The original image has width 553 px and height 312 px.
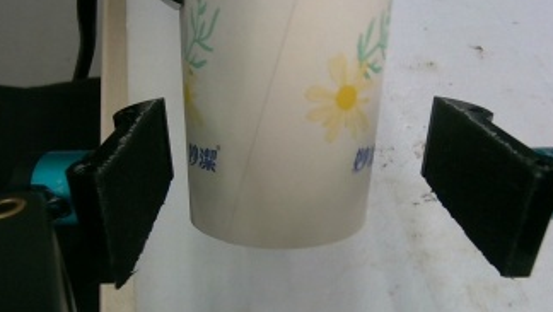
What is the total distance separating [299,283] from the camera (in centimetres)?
18.2

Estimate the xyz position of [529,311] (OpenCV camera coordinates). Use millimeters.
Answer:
(129, 79, 194)

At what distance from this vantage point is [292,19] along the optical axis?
0.286 feet

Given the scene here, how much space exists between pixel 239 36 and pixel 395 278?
15.3 centimetres

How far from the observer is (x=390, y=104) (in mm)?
246

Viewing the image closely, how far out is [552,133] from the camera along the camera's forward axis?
25.6cm

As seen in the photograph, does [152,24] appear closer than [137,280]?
No

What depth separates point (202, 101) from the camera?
0.10 m

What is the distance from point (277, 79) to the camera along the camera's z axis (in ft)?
0.30

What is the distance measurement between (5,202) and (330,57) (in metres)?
0.07

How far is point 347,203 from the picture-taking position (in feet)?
0.35

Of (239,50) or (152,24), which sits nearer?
(239,50)

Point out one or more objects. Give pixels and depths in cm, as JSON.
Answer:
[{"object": "cup", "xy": [282, 108], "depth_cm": 9.3}]

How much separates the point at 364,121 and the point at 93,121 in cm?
28.6

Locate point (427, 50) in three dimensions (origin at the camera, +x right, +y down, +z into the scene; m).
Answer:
(0.113, -0.080, 0.278)

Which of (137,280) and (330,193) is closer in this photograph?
(330,193)

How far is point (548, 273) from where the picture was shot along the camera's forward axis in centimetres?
20.6

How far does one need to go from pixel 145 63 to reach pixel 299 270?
0.16 m
